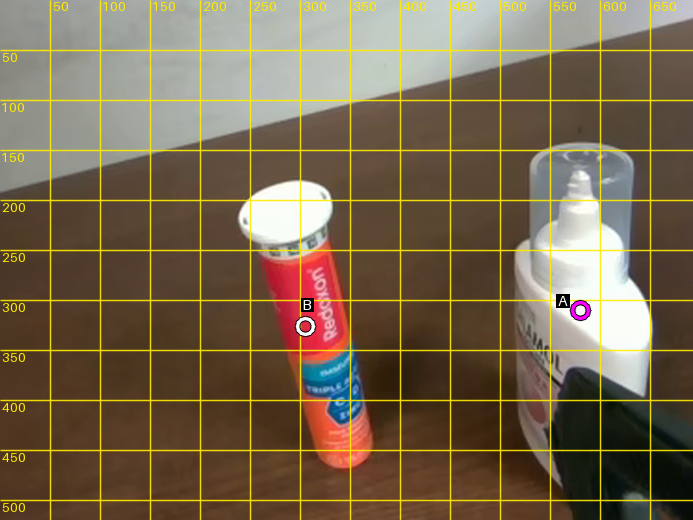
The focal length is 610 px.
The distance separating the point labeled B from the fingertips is 13.8 centimetres.
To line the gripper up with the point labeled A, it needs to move 10.5 centimetres to the right.
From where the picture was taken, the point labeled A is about 19.9 centimetres away.
